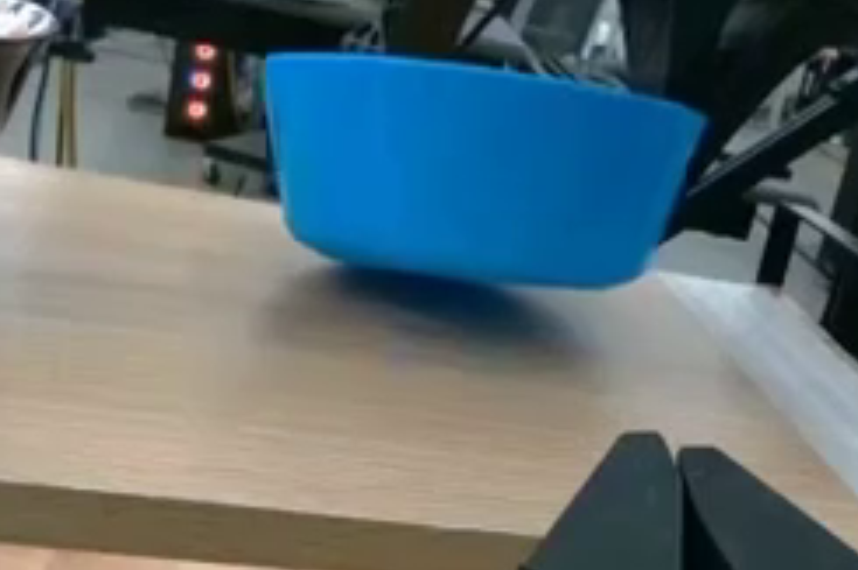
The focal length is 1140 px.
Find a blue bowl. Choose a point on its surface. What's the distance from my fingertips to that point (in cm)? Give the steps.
Where the fingertips would meet: at (689, 488), depth ~ 11.0 cm
Blue bowl: at (481, 173), depth ~ 26.1 cm
Ahead = object depth - fingertip depth = 26.1 - 11.0 = 15.1 cm
Right of the fingertips ~ -3.4 cm
Down from the fingertips ~ -4.6 cm
Straight-line distance = sqrt(ahead**2 + right**2 + down**2) = sqrt(15.1**2 + (-3.4)**2 + (-4.6)**2) = 16.1 cm
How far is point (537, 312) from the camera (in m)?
0.33
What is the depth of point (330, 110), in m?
0.27
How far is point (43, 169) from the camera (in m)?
0.34
